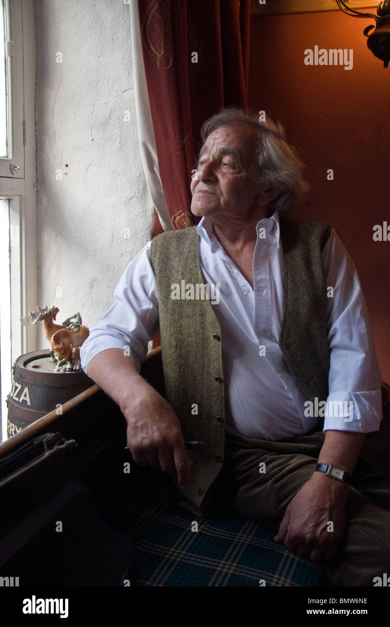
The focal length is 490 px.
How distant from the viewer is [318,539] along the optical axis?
3.64ft

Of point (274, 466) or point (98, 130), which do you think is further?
point (98, 130)

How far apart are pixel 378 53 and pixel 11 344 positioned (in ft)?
5.83

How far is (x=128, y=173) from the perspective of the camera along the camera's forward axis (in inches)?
70.2

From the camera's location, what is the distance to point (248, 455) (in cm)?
132

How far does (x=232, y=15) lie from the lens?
1.81 metres

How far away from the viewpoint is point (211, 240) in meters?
1.46

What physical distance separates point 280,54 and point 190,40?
50cm

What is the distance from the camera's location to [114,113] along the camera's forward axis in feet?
5.79

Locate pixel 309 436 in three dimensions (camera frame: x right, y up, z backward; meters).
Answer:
(0.32, -0.34, -1.36)

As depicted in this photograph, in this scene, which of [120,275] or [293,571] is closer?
[293,571]

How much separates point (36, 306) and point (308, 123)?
53.8 inches

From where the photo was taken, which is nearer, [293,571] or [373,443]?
[293,571]

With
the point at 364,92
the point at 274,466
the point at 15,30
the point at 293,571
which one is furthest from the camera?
the point at 364,92

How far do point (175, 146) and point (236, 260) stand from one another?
19.2 inches

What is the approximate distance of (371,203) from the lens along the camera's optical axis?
6.79ft

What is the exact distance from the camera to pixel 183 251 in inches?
56.7

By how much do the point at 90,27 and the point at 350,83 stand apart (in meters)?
1.05

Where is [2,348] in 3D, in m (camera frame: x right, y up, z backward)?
(-0.72, -0.13, -1.84)

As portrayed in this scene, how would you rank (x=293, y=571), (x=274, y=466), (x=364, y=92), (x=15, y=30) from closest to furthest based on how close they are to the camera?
(x=293, y=571)
(x=274, y=466)
(x=15, y=30)
(x=364, y=92)

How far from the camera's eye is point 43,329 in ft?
5.82

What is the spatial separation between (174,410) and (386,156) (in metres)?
1.42

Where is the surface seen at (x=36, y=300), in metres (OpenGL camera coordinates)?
(-0.62, 0.05, -1.93)
